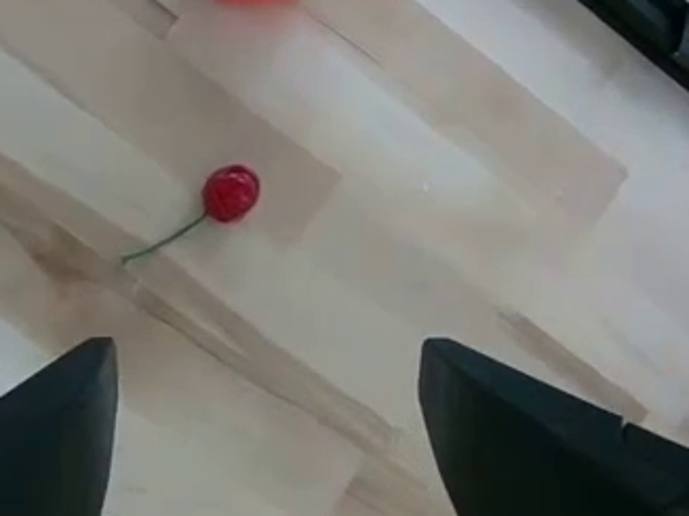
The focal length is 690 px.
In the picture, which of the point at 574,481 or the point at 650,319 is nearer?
the point at 574,481

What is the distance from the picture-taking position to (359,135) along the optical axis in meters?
0.307

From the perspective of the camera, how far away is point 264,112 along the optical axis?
293 mm

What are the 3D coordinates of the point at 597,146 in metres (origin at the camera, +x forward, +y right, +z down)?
(0.345, 0.116, -0.053)

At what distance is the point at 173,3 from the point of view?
0.282m

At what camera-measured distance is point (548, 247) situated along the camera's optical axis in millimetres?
334

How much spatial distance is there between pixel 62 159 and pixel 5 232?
0.123ft

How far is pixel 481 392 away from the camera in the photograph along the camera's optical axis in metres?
0.091

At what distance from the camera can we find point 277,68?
0.296m

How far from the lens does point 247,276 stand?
0.287 m

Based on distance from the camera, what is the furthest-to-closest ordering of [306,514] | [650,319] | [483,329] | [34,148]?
[650,319] → [483,329] → [306,514] → [34,148]

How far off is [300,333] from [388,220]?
6.4 centimetres

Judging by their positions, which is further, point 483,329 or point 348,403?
point 483,329

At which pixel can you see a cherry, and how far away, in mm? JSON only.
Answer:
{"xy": [226, 192], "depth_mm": 270}

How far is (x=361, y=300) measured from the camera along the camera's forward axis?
30.3 centimetres

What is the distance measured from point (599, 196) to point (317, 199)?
13.7 centimetres

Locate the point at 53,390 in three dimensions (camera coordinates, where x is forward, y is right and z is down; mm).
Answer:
(79, -35, 16)

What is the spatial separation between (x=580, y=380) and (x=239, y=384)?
0.158m
